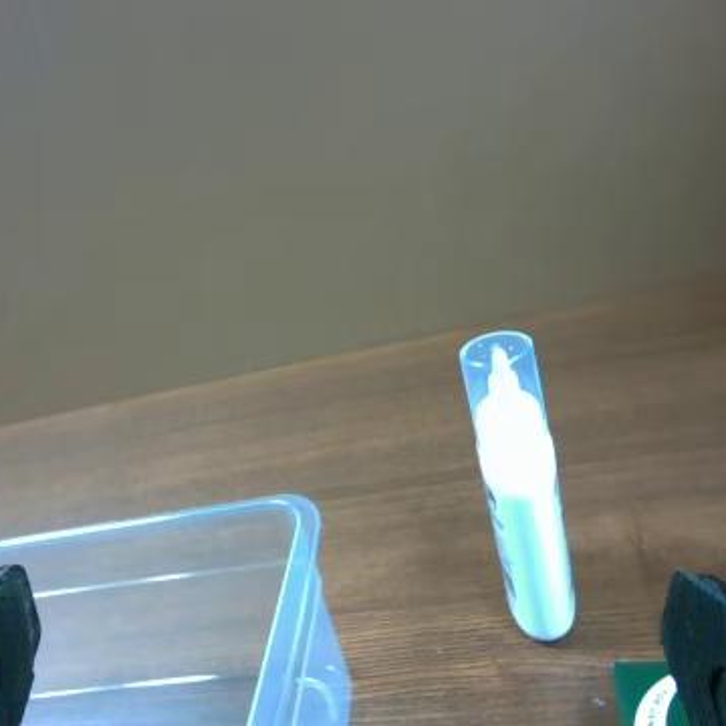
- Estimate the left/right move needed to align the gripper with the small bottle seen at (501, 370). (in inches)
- right: 2.1 inches
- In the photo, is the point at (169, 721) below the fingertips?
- yes
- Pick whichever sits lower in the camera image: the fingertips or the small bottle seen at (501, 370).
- the fingertips
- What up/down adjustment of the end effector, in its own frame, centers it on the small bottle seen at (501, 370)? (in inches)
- down: 1.6 inches
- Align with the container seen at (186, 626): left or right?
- left
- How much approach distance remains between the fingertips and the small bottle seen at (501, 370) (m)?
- 0.164 metres
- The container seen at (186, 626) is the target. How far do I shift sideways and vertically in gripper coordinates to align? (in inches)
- left: 3.5 inches and down: 7.1 inches
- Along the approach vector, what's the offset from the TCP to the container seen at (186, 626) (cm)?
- 16.5 centimetres
